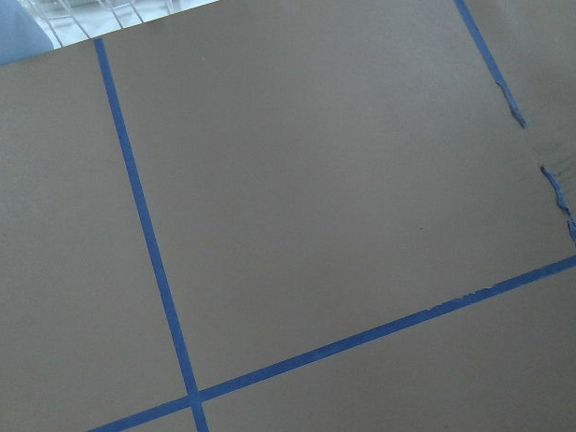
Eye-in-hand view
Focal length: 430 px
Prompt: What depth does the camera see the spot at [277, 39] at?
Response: 0.484 m.

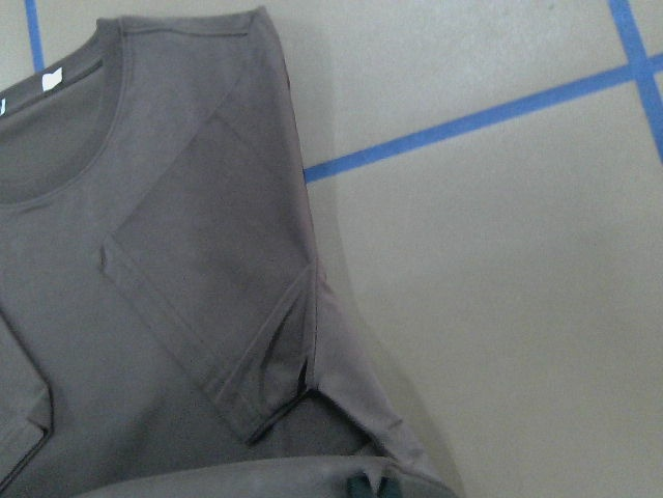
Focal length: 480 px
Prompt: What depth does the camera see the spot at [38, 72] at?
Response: 0.374 m.

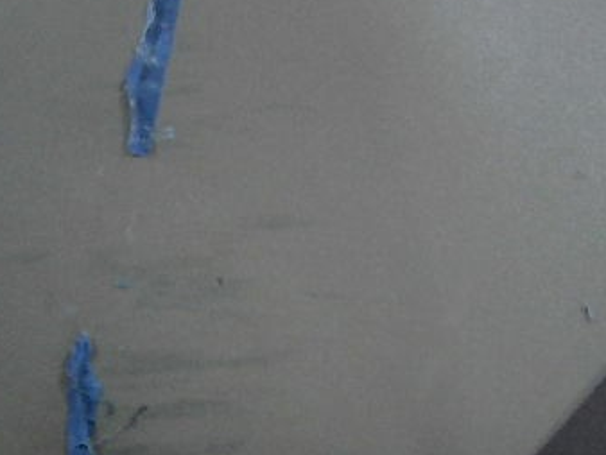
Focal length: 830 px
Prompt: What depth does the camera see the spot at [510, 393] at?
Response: 0.175 m.

